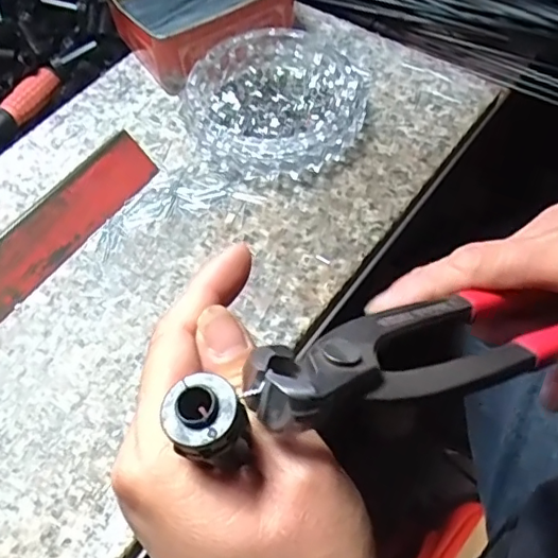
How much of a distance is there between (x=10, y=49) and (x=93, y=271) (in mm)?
211

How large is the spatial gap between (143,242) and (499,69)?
29.9 cm

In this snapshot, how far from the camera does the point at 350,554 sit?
0.524ft

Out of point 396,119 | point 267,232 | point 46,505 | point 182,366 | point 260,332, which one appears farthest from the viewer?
point 396,119

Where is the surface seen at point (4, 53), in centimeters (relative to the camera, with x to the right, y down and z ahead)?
(-21.0, -17.2, 46.8)

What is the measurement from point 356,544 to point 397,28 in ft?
1.47

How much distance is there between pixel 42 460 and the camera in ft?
1.05

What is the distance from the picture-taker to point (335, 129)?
0.41 metres

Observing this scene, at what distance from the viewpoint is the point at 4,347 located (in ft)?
1.17

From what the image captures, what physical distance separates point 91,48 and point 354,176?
232 millimetres

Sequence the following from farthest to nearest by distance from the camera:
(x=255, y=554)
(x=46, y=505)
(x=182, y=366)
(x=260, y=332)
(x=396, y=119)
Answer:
(x=396, y=119) > (x=260, y=332) > (x=46, y=505) > (x=182, y=366) > (x=255, y=554)

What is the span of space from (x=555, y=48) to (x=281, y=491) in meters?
0.45

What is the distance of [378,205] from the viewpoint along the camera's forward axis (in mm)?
402

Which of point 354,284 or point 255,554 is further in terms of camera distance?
point 354,284

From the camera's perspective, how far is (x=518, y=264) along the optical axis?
0.701ft

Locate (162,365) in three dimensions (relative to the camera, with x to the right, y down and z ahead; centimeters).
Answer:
(-3.3, 2.5, 17.3)

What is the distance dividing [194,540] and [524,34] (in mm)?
469

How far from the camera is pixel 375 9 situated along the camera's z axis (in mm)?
508

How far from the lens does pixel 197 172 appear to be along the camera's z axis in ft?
1.38

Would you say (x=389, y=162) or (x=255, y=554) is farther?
(x=389, y=162)

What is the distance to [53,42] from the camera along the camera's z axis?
476mm

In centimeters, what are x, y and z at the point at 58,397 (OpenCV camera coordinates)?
(-12.3, 6.6, 33.9)
